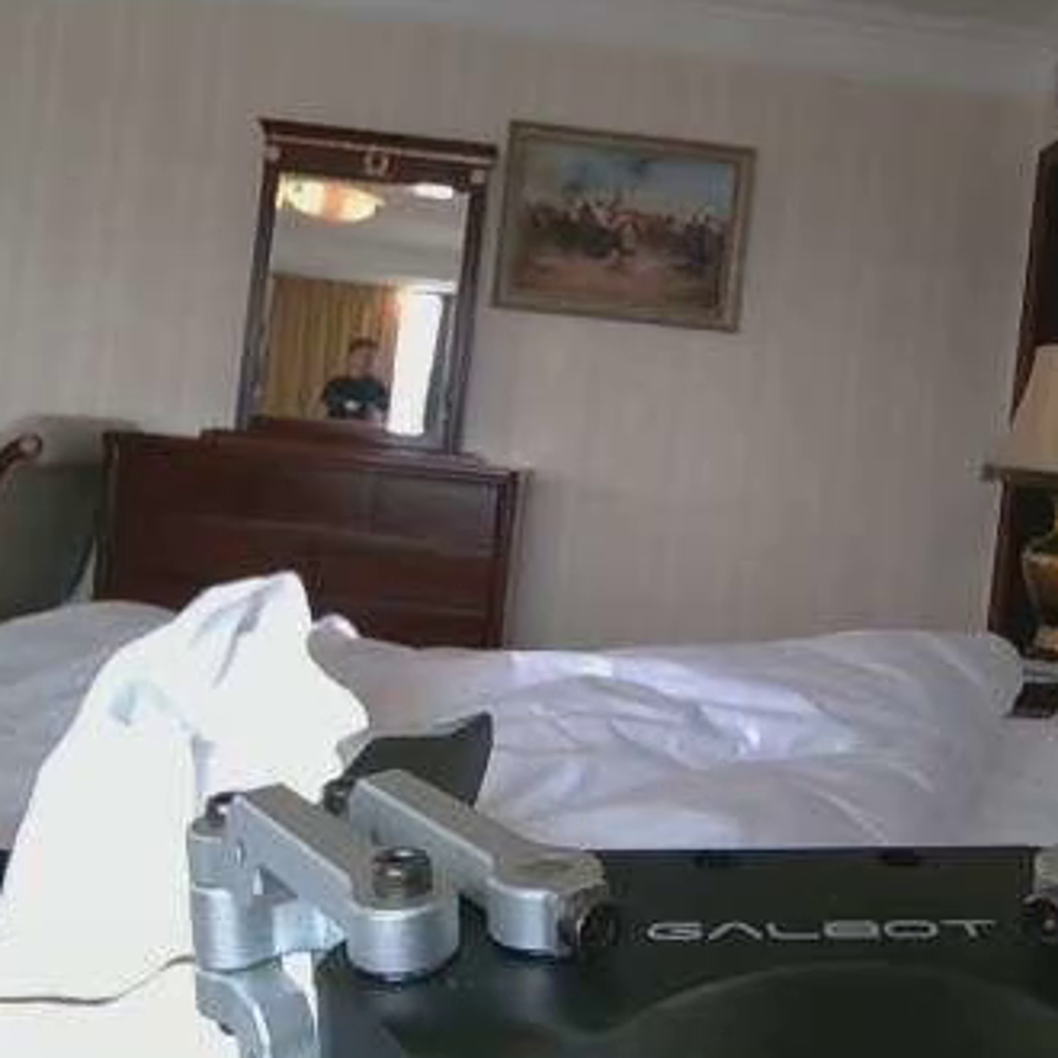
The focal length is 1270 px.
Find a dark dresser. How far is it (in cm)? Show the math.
Position in the image: (399, 543)
Edge pixels: (108, 500), (510, 561)
Size in the image = sqrt((510 - 108)**2 + (561 - 500)**2) = 407 px
Real size ~ 111.8 cm
Depth = focal length * real size / size in the image = 1270 * 111.8 / 407 = 348.9 cm
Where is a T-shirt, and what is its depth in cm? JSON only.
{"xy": [347, 399], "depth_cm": 396.0}
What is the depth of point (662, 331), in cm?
406.4
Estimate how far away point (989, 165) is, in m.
4.14
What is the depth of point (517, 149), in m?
4.01
